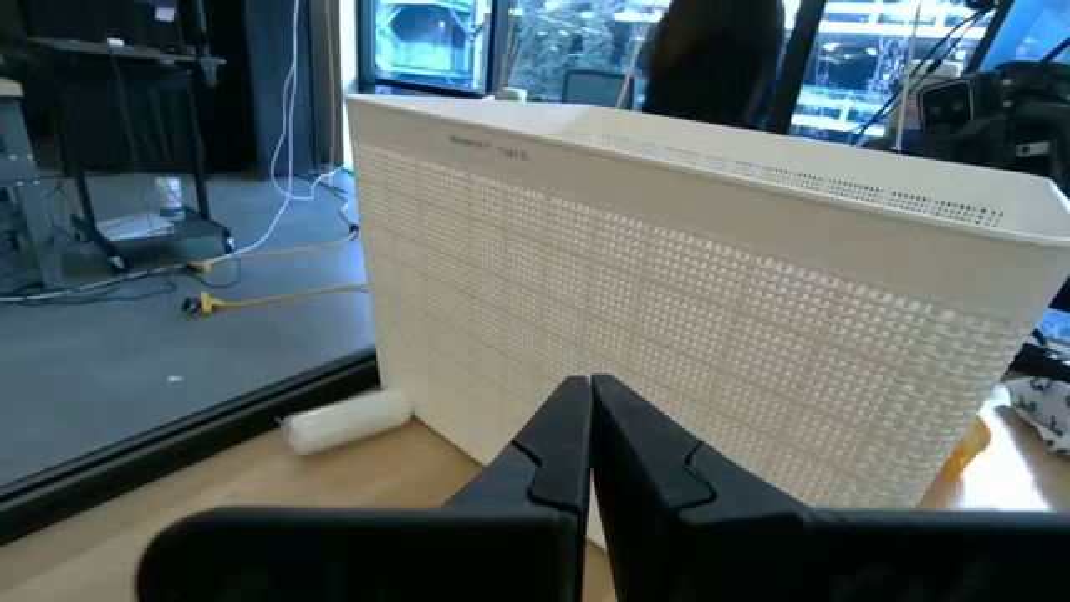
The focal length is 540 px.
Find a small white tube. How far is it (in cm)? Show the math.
Position in the image: (346, 420)
Edge pixels: (285, 439), (407, 403)
Size in the image = √((407 − 285)² + (439 − 403)²) = 127 px
Real size ≈ 7.8 cm
Distance = focal length × real size ÷ size in the image = 540 × 7.8 ÷ 127 = 33.2 cm
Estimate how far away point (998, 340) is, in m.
0.147
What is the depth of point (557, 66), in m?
3.787
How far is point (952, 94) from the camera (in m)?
0.497
